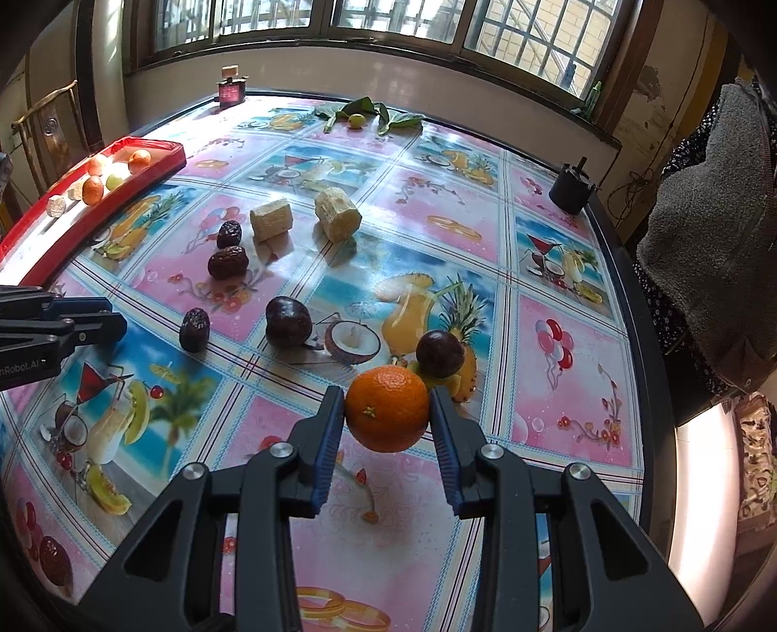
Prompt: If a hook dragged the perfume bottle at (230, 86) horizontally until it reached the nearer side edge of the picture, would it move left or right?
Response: left

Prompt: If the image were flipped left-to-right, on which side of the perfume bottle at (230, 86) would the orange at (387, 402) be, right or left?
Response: left

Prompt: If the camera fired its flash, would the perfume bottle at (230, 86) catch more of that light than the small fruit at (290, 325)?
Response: no

